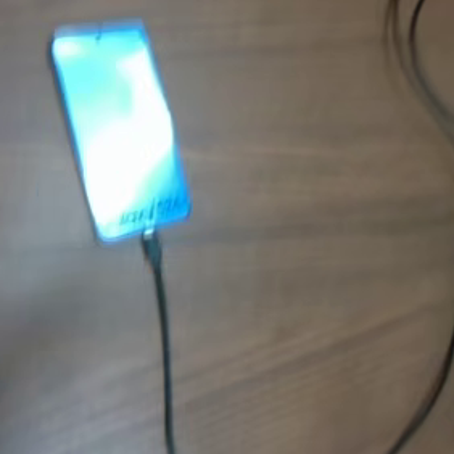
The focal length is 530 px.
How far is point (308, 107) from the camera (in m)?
0.49
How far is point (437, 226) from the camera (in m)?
0.54
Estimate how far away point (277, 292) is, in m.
0.45
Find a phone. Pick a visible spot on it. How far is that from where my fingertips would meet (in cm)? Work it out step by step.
Where the fingertips would meet: at (241, 363), depth ≈ 9.5 cm
Phone: at (107, 74), depth ≈ 40.1 cm
Forward = object depth − fingertip depth = 40.1 − 9.5 = 30.6 cm
Right of the fingertips ≈ -10.6 cm
Down from the fingertips ≈ -11.3 cm
Total distance = √(forward² + right² + down²) = √(30.6² + (-10.6)² + (-11.3)²) = 34.3 cm
